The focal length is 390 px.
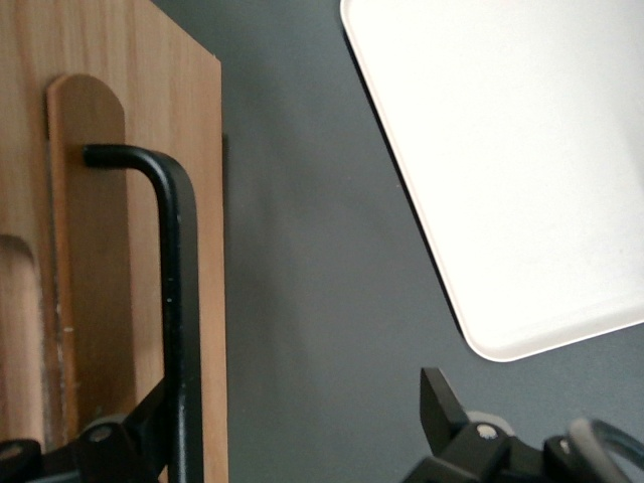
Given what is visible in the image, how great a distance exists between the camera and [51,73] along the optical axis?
0.119 meters

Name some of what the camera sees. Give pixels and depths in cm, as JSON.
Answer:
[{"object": "handle", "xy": [172, 292], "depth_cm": 11.7}]

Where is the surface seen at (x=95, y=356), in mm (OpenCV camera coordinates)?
(-77, 38, 128)

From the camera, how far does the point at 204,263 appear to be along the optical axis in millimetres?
223

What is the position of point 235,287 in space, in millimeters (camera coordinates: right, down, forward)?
(-97, 49, 417)

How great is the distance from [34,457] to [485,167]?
1.205 feet

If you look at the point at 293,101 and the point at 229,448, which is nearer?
the point at 293,101

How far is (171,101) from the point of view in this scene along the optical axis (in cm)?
19.0

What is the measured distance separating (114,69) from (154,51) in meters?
0.036

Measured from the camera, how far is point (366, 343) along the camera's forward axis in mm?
399

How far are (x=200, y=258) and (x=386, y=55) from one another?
0.268m

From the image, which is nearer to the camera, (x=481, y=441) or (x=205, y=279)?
(x=481, y=441)

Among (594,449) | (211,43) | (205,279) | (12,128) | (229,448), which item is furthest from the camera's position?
(229,448)

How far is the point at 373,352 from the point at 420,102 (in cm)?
25.2

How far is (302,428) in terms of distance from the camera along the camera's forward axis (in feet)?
1.384

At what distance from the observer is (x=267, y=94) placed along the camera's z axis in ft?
1.274

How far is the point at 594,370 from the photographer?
36.5 cm

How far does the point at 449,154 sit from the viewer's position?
365 mm
